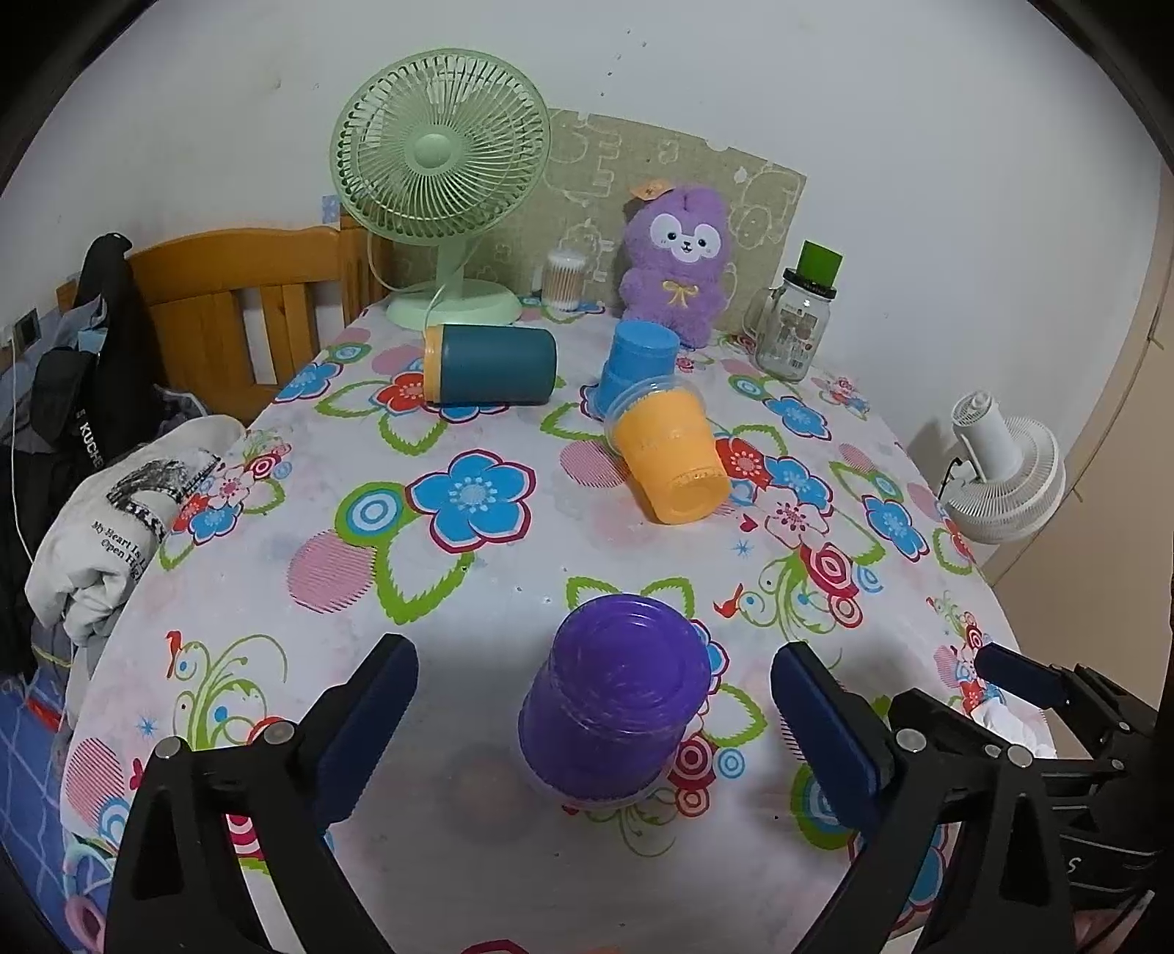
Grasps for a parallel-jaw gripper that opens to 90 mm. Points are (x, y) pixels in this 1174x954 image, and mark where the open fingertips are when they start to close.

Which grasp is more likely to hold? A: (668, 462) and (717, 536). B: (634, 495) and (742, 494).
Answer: B

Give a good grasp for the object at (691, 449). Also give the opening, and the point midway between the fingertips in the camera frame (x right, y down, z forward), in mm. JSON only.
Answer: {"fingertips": [[618, 470], [730, 462]], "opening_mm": 87, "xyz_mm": [57, -31, 292]}

